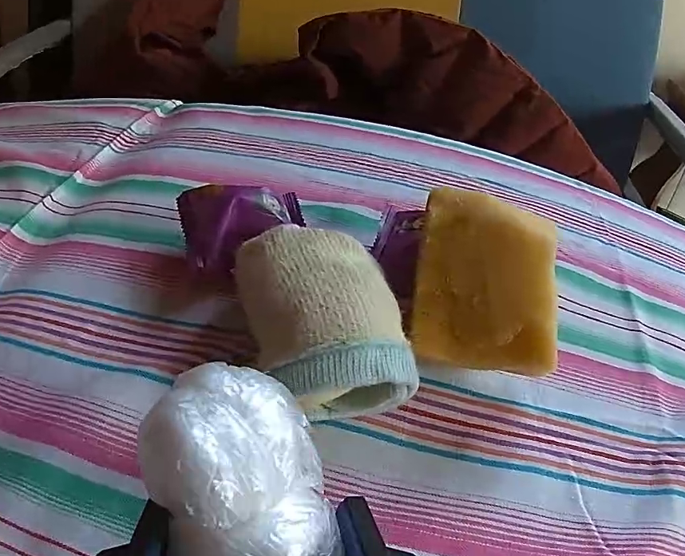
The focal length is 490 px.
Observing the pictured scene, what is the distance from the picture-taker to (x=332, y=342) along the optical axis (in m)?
0.152

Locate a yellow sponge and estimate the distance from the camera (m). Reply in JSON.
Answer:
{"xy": [486, 293], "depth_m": 0.173}

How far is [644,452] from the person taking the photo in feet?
0.597

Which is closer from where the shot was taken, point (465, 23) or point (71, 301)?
point (71, 301)

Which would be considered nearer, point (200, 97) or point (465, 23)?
point (200, 97)

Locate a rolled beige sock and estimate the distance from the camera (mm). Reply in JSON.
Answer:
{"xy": [322, 317], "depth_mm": 157}

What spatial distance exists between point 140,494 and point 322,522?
0.265ft

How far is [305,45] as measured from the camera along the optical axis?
0.511m

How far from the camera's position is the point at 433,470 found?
16.4 cm

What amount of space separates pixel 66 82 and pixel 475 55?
2.855 feet

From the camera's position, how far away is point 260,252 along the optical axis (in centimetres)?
17.8

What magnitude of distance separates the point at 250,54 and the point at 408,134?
59.4 centimetres

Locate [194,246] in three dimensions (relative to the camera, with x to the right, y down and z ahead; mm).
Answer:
(-62, -14, 201)

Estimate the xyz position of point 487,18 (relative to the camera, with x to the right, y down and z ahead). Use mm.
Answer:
(261, -450, 732)

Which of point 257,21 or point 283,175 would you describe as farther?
point 257,21

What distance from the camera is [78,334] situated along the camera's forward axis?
183 mm

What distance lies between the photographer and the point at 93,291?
203mm

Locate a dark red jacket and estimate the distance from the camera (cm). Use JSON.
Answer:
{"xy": [418, 70], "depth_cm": 48.4}

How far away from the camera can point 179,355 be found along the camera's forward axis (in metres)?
0.181

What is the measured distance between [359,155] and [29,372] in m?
0.242
